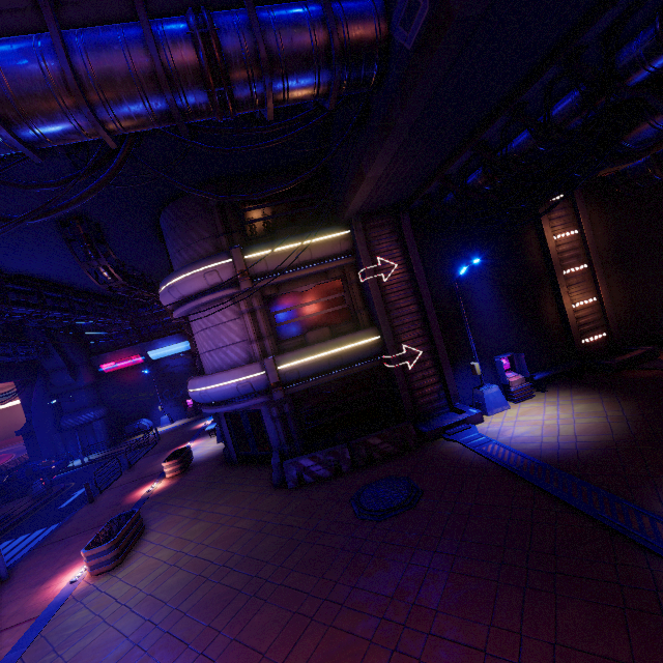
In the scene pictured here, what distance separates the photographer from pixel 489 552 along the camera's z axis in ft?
22.1

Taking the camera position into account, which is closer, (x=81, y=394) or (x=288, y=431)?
(x=288, y=431)

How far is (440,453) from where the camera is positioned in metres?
11.5

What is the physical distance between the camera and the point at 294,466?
12.2 metres

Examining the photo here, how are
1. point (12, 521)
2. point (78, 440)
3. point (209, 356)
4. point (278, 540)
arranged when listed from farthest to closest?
point (78, 440) > point (12, 521) > point (209, 356) > point (278, 540)

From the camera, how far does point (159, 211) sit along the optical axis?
15641 mm

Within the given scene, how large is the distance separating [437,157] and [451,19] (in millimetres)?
5314

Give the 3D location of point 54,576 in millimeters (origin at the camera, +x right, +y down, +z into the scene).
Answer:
(-9006, 7962, 10773)

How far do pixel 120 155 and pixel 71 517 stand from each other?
55.4 ft

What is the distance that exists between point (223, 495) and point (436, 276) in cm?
1280

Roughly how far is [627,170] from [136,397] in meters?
41.7

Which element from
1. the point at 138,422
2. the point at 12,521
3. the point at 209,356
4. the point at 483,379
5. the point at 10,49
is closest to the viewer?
the point at 10,49

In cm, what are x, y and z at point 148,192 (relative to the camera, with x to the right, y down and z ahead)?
(-756, -576, 1371)

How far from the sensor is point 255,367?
13.5 meters

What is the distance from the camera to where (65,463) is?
83.6ft

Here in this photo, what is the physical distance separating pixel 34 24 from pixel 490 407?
16.6 meters

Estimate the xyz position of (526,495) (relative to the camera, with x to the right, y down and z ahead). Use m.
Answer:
(4.76, 4.00, 8.08)

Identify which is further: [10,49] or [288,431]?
[288,431]

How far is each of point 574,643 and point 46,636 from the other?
37.2 ft

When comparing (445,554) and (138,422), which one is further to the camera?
(138,422)

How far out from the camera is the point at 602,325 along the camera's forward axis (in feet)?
52.1

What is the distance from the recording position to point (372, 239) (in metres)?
14.1

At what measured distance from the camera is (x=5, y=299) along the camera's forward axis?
14.6m
